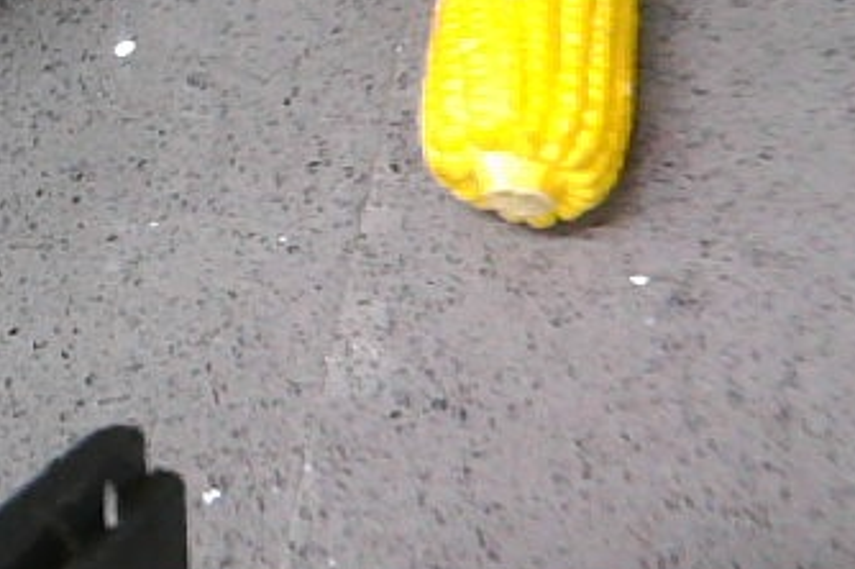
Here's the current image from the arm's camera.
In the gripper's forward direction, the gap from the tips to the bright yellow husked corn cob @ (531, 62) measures 19 cm.
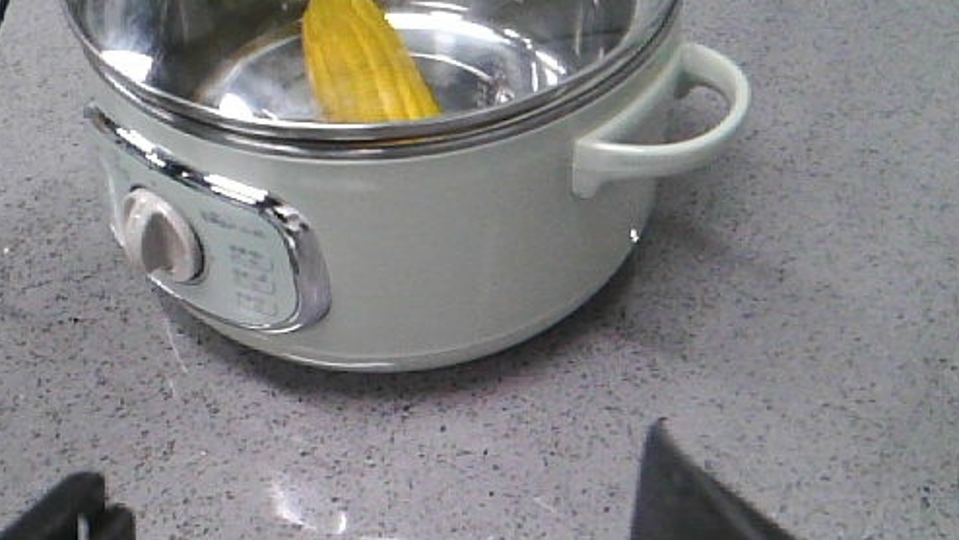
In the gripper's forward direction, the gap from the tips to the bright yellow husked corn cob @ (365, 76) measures 31 cm.
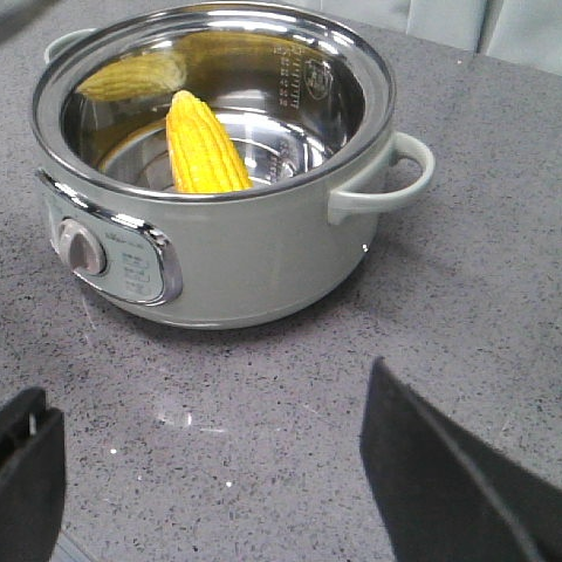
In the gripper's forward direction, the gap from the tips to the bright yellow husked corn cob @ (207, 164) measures 30 cm.
